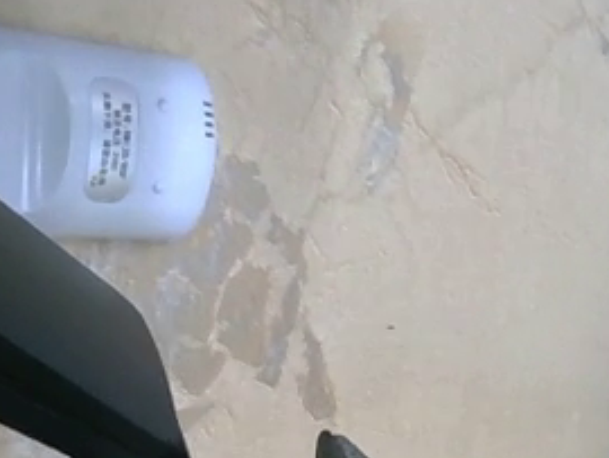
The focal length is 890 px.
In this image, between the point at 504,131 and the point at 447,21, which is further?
the point at 504,131

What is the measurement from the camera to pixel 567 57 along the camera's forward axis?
35.3 centimetres

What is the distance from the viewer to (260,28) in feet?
0.833

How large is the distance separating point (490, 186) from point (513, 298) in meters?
0.047

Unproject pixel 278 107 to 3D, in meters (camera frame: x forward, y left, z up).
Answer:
(0.261, 0.008, 0.034)

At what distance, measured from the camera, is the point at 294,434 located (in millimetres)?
277

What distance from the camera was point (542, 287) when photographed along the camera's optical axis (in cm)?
35.9

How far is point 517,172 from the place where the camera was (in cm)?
33.9

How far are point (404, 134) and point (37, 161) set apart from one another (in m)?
0.140

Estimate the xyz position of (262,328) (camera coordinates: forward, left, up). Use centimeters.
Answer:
(26.4, 1.3, -3.0)

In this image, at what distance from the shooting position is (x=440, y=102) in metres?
0.307

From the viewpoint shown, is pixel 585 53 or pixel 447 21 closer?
pixel 447 21

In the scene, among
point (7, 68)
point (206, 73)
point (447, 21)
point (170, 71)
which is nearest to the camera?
point (7, 68)

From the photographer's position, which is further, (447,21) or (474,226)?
(474,226)

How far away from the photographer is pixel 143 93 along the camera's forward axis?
207 mm

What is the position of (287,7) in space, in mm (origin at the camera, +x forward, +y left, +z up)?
(260, 5, 61)

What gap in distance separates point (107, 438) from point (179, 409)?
0.141m

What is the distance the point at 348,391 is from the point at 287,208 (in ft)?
0.221

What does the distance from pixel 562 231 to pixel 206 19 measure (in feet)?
0.609

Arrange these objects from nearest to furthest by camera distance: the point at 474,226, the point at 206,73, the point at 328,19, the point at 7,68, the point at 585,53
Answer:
the point at 7,68 → the point at 206,73 → the point at 328,19 → the point at 474,226 → the point at 585,53

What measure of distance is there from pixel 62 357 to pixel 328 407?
7.41 inches

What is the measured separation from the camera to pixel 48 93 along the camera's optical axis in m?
0.191

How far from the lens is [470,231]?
1.067 ft
